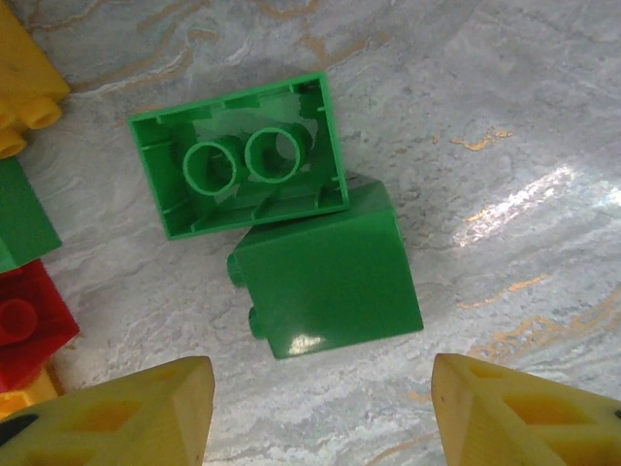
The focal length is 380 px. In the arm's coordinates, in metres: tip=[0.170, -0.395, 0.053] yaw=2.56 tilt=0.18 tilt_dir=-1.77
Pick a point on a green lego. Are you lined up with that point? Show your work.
Green lego: pixel (326, 279)
Spot straight below the gripper: (321, 368)
Error right in the picture ~ 0.002 m
Error up in the picture ~ 0.025 m
Picture right, in the arm's axes = (cos(yaw), sin(yaw)) = (cos(2.56), sin(2.56)) = (-0.836, 0.549)
Picture up, in the arm's axes = (-sin(yaw), cos(yaw)) = (-0.549, -0.836)
Move = error right * picture right + error up * picture up = 0.002 * (-0.836, 0.549) + 0.025 * (-0.549, -0.836) = (-0.015, -0.020) m
Goal = tip + move = (0.170, -0.395) + (-0.015, -0.020) = (0.155, -0.415) m
Length of the move = sqrt((-0.015)**2 + (-0.020)**2) = 0.025 m
Lined up (within 0.02 m)? 0.025 >= 0.02, so no
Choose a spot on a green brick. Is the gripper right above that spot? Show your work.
Green brick: pixel (29, 237)
Spot straight below the gripper: (321, 368)
Error right in the picture ~ -0.092 m
Error up in the picture ~ 0.027 m
Picture right, in the arm's axes = (cos(yaw), sin(yaw)) = (cos(2.56), sin(2.56)) = (-0.836, 0.549)
Picture up, in the arm's axes = (-sin(yaw), cos(yaw)) = (-0.549, -0.836)
Move = error right * picture right + error up * picture up = -0.092 * (-0.836, 0.549) + 0.027 * (-0.549, -0.836) = (0.062, -0.073) m
Goal = tip + move = (0.170, -0.395) + (0.062, -0.073) = (0.232, -0.468) m
Length of the move = sqrt(0.062**2 + (-0.073)**2) = 0.096 m
Lined up (within 0.02 m)? 0.096 >= 0.02, so no
